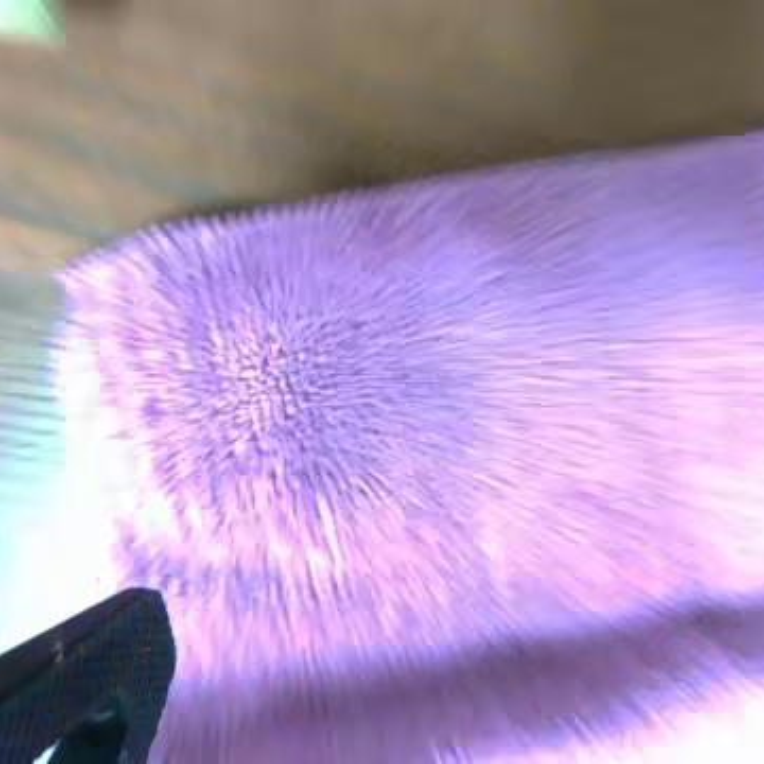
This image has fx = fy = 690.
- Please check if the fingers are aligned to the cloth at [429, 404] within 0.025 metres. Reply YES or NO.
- YES
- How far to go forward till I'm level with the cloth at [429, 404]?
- approx. 0.077 metres
